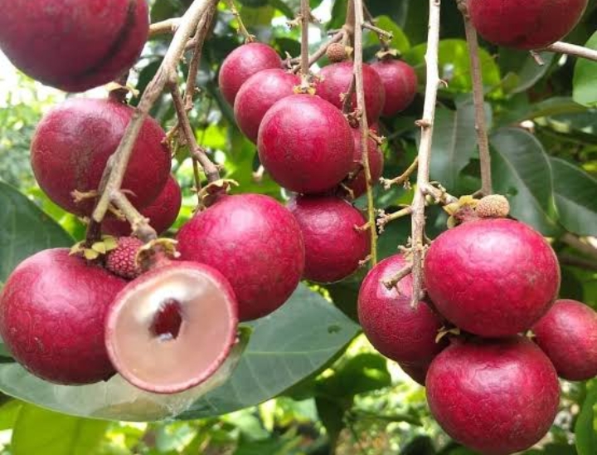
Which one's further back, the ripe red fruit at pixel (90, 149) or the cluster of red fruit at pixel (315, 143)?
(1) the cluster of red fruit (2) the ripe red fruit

(1)

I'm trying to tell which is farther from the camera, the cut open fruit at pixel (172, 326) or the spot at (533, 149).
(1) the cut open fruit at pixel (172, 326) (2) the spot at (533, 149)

(2)

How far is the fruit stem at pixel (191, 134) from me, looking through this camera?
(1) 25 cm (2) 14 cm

(1)

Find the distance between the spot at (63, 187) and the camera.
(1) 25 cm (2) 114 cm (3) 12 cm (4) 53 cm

(1)

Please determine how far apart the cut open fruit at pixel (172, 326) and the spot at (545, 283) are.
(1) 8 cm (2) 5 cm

(1)

